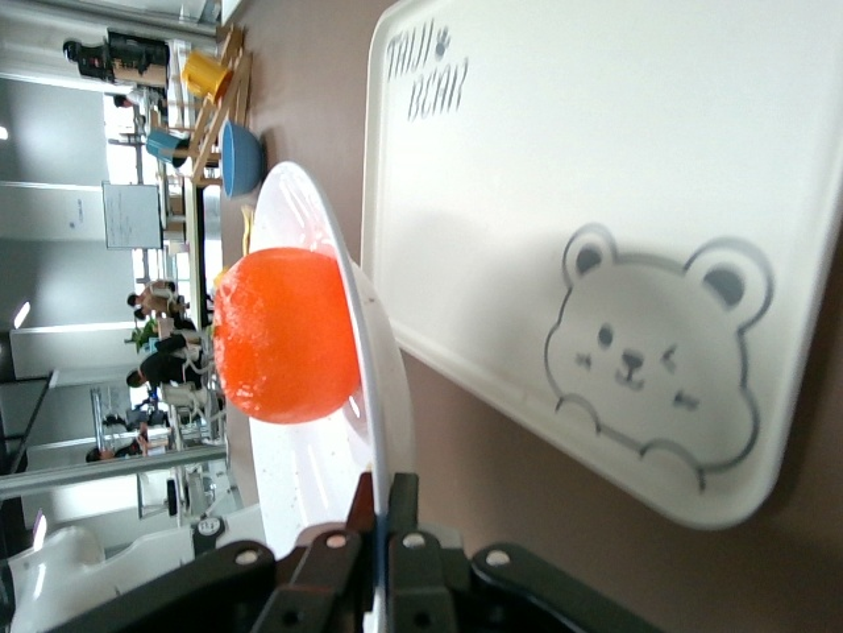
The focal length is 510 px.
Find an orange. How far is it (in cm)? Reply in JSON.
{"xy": [285, 350], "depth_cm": 18.4}
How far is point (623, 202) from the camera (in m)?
0.229
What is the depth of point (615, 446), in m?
0.237
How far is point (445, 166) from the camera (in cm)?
36.1
